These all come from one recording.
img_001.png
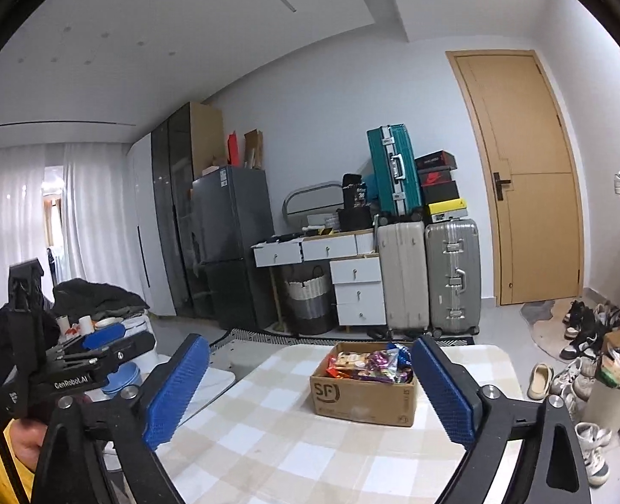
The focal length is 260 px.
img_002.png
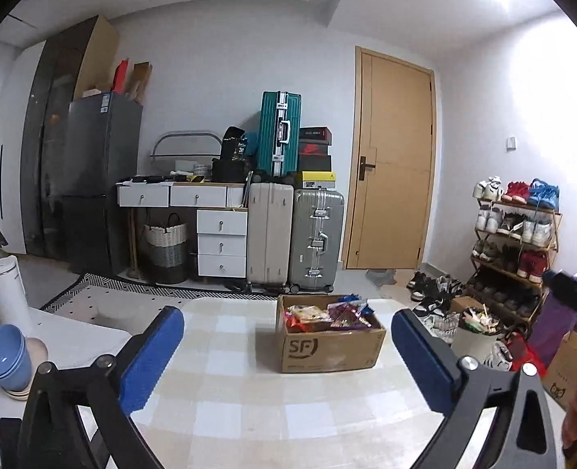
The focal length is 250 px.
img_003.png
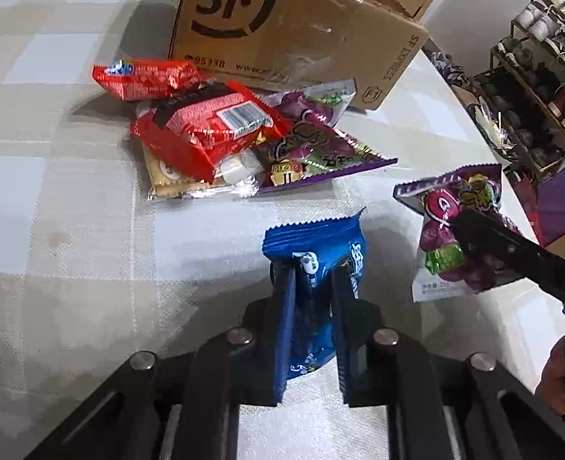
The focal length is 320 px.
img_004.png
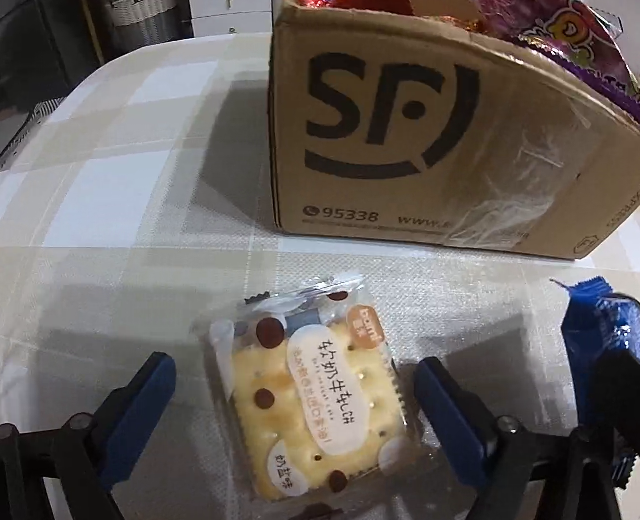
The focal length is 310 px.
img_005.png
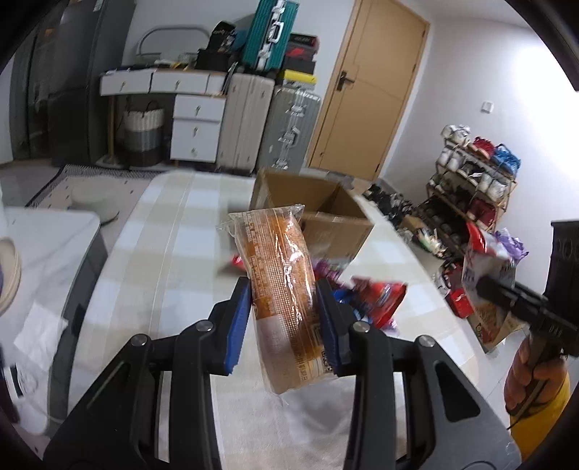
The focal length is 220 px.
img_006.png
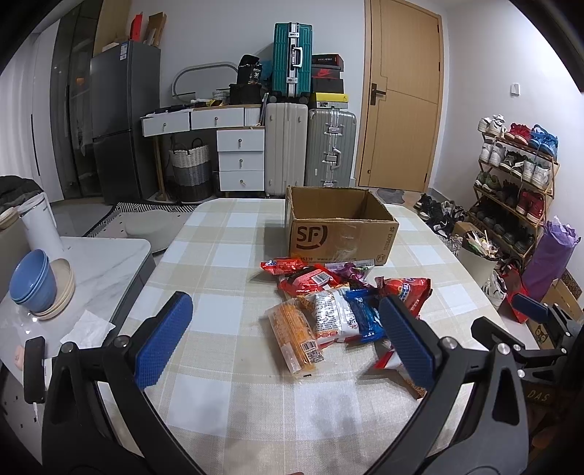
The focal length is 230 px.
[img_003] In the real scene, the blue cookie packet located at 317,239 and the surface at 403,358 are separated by 0.06 m, point to point.
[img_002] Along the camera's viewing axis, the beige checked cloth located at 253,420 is 0.33 m out.
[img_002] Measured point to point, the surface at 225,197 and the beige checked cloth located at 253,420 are 1.62 m apart.
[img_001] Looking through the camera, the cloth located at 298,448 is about 0.39 m away.
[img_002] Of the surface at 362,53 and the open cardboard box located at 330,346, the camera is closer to the open cardboard box located at 330,346.
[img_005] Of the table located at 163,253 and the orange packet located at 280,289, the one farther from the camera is the table.
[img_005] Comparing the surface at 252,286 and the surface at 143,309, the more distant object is the surface at 143,309.
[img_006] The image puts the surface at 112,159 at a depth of 1.60 m.
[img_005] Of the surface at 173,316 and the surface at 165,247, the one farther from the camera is the surface at 165,247.
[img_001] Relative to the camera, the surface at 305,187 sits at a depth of 2.43 m.
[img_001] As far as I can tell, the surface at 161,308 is 3.08 m from the camera.
